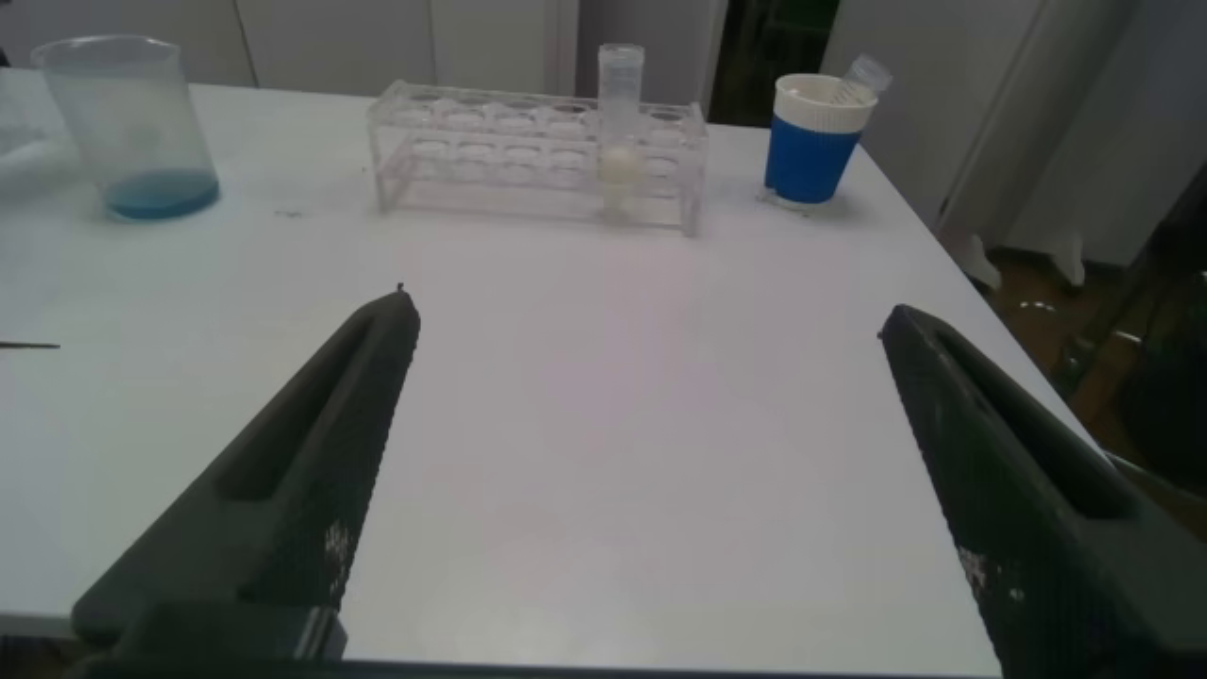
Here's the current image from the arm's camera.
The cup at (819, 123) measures 6.3 cm across.
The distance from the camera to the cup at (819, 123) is 45.3 cm.
